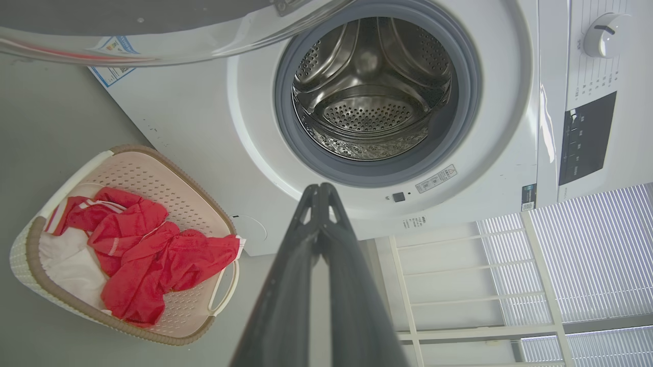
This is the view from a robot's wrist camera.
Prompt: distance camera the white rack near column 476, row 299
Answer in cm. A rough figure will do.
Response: 177

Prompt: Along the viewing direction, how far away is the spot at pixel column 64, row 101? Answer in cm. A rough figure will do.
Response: 43

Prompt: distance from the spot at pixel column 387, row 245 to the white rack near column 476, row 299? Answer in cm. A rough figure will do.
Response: 73

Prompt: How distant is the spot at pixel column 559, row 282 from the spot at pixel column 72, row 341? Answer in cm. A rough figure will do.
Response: 232

